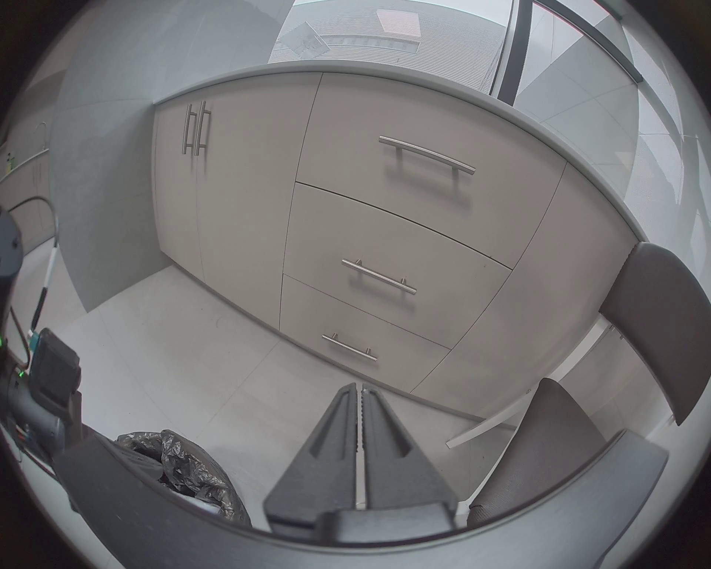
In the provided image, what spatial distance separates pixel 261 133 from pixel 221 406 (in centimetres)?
70.1

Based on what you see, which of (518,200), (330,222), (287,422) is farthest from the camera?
(287,422)

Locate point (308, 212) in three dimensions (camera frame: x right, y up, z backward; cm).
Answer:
(-9.7, 14.7, -36.8)

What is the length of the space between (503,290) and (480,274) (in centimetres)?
5.9

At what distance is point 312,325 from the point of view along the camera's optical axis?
0.52 m

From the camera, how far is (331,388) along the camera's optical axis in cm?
59.1

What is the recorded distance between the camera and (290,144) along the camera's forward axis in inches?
12.22

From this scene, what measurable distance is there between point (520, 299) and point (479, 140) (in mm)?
294

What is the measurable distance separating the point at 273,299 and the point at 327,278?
20.3cm

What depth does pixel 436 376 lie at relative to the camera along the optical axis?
465 millimetres

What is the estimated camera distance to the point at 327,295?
45.1cm

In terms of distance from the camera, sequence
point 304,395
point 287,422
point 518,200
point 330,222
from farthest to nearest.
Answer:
point 304,395
point 287,422
point 330,222
point 518,200

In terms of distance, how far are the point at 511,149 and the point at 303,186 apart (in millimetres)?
369

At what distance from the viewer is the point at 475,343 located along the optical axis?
0.38 m

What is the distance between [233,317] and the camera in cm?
68.4

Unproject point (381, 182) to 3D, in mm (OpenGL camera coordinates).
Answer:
(43, 174, -300)

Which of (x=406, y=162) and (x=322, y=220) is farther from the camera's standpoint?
(x=322, y=220)

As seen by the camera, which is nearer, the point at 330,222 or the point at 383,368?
the point at 330,222

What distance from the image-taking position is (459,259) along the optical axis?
0.32 metres

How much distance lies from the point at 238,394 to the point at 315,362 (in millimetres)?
281

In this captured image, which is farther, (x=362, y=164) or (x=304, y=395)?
(x=304, y=395)

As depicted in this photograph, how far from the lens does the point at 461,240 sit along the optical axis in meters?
0.30

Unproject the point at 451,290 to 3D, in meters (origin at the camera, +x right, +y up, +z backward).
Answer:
(0.184, -0.009, -0.348)
